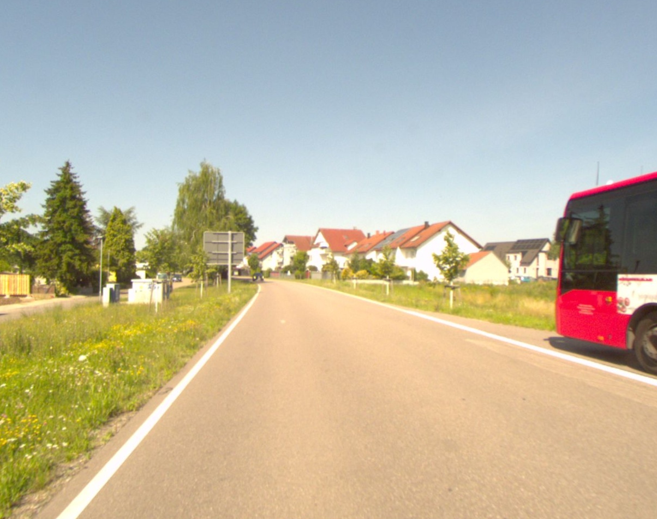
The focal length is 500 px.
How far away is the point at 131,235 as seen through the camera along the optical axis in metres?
67.3

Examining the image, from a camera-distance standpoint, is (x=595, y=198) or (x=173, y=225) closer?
(x=595, y=198)

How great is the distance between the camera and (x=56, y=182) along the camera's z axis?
158 feet

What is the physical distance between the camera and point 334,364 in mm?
8743

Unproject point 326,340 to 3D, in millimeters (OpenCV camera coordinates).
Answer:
(-148, 1928, 11781)

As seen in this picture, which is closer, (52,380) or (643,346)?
(52,380)

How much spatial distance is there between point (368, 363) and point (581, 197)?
496 cm

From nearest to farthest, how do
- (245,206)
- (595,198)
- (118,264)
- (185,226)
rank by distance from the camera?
1. (595,198)
2. (185,226)
3. (118,264)
4. (245,206)

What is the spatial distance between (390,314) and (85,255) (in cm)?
4081

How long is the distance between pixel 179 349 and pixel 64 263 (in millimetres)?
43973

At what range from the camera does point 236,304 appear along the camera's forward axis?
75.8 feet

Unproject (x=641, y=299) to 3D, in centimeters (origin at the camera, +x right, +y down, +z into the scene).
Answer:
(450, 60, 774)

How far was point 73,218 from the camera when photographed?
157ft

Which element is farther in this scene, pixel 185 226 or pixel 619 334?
pixel 185 226

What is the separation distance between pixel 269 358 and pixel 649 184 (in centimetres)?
676

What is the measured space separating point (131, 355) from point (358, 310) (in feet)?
41.0

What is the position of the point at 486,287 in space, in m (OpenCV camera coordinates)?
(20.78, 3.86, 69.58)

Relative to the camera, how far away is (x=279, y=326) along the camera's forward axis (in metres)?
14.7

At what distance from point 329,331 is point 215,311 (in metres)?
6.89

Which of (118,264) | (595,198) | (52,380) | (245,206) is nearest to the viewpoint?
(52,380)

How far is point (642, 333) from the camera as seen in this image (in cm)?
774

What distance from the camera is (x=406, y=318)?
17.1 metres

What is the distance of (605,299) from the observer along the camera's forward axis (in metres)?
8.50
